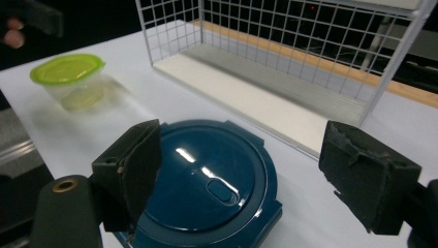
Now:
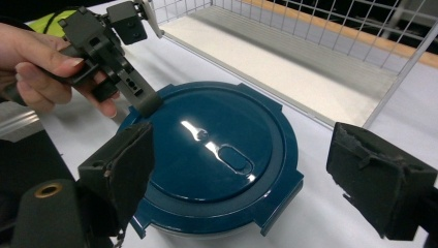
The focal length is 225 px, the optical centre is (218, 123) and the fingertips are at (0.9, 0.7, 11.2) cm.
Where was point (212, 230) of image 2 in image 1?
out of view
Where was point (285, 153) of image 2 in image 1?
[266, 184]
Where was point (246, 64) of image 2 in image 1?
[233, 98]
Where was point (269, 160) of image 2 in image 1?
[251, 191]
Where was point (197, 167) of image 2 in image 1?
[188, 200]
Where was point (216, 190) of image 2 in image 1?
[205, 220]
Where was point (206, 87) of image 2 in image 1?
[195, 125]
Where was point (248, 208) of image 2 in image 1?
[233, 235]
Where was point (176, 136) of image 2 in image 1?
[169, 169]
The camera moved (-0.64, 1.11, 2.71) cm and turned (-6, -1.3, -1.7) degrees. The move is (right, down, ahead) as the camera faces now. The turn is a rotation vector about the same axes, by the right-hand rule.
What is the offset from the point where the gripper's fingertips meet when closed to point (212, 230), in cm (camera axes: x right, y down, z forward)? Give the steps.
In image 1: out of view, so can't triangulate
Depth ≈ 13.7 cm
Right of the camera = (x - centre x) × depth / focal length = (212 - 218) × 13.7 / 225 = -0.4 cm
Down from the camera = (y - centre y) × depth / focal length = (230 - 123) × 13.7 / 225 = 6.5 cm
From the fingertips = (right, down, depth) - fingertips = (-0.4, 6.5, 13.7) - (0.9, 0.7, 11.2) = (-1.3, 5.8, 2.5) cm
Would closing now pinch that exact spot? no
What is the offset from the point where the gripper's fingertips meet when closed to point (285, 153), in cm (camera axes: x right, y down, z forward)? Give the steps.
In image 1: (266, 184)
Lens distortion: small
With the camera's turn undone = (266, 184) rotated by (6, 1.3, 1.7) degrees = (269, 161)
Disparity in x = 269 - 285 = -16 px
Pixels from centre = 269 - 218 = 51 px
Depth = (focal length × move right - pixels from centre × move ahead) / disparity = (225 × (-0.64) - 51 × 2.71) / (-16) = (-144 - 138.21) / (-16) = -282.21 / (-16) = 17.6 cm
Right of the camera = (x - centre x) × depth / focal length = (285 - 218) × 17.6 / 225 = 5.2 cm
Down from the camera = (y - centre y) × depth / focal length = (153 - 123) × 17.6 / 225 = 2.3 cm
From the fingertips = (right, down, depth) - fingertips = (5.2, 2.3, 17.6) - (0.9, 0.7, 11.2) = (4.3, 1.6, 6.4) cm
Would closing now pinch that exact spot? no
